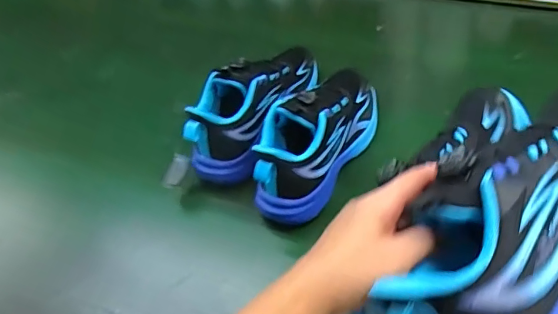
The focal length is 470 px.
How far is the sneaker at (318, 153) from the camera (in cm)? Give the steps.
Edge pixels: (359, 73), (259, 210)
Actual size parallel to the image plane ≈ 21.0 cm
Size in the image = sqrt((359 - 259)^2 + (210 - 73)^2) = 170 px
Distance = focal length * actual size / size in the image = 470 * 21.0 / 170 = 58.1 cm
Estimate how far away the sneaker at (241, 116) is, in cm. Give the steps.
Edge pixels: (301, 46), (205, 181)
Actual size parallel to the image plane ≈ 22.3 cm
Size in the image = sqrt((301 - 205)^2 + (181 - 46)^2) = 166 px
Distance = focal length * actual size / size in the image = 470 * 22.3 / 166 = 63.1 cm
